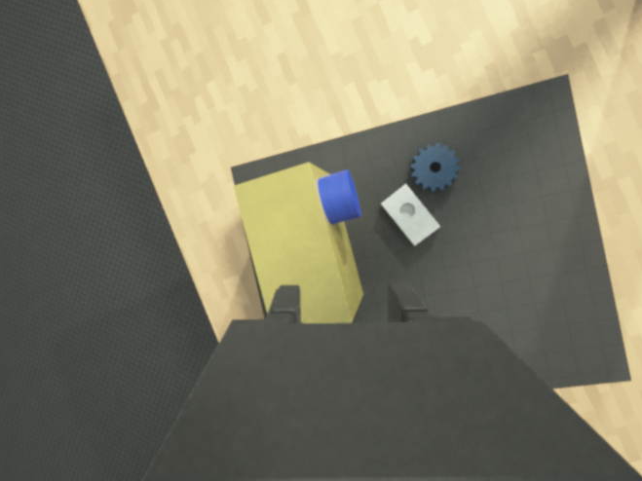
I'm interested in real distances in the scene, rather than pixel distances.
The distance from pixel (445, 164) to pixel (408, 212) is 3 in.
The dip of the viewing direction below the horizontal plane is 78°.
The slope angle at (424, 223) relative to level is 0°.
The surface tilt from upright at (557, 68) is 90°.
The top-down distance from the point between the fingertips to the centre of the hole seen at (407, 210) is 2 in.
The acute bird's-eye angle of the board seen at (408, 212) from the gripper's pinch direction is 52°.
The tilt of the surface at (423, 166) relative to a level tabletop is 0°.
